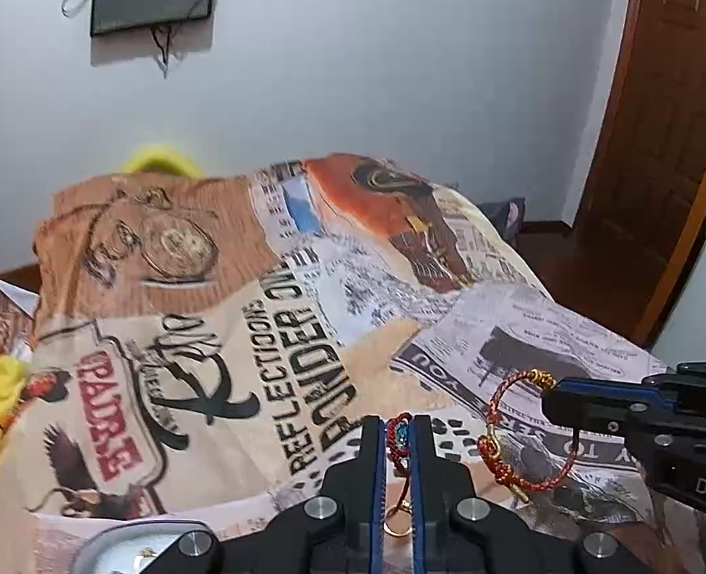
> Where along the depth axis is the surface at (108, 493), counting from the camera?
around 0.234 m
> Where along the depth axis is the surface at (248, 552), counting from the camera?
around 0.066 m
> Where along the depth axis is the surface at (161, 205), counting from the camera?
around 0.630 m
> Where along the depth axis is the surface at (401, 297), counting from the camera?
around 0.446 m
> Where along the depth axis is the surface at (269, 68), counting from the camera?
around 1.257 m
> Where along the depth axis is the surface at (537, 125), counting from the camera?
around 1.774 m
